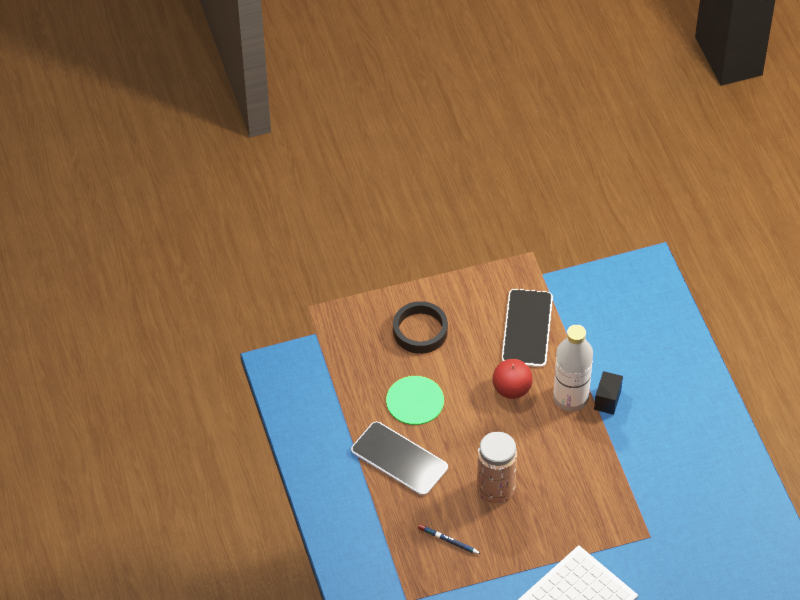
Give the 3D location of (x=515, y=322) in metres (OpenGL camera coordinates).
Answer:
(0.200, -0.039, -4.248)

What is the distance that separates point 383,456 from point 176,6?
2059 millimetres

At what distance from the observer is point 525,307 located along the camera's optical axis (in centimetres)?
426.7

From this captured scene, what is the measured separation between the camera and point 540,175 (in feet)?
18.131

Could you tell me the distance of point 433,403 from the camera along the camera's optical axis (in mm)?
4155

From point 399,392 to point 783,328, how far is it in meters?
1.381

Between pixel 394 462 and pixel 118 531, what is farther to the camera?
pixel 118 531

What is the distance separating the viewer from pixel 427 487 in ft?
13.294

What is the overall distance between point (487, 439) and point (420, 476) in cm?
16.4

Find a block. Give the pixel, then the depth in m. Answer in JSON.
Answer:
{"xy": [608, 392], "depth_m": 4.117}

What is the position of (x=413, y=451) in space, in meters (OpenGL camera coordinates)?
(0.023, -0.253, -4.094)

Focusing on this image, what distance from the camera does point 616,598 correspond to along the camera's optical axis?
391.7 cm

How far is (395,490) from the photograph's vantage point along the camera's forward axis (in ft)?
13.316

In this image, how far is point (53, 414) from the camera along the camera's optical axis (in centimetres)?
515.5

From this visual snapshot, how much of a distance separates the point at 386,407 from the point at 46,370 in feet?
4.237

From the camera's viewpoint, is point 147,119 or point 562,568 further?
point 147,119

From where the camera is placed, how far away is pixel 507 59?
573.2cm

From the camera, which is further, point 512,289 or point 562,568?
point 512,289
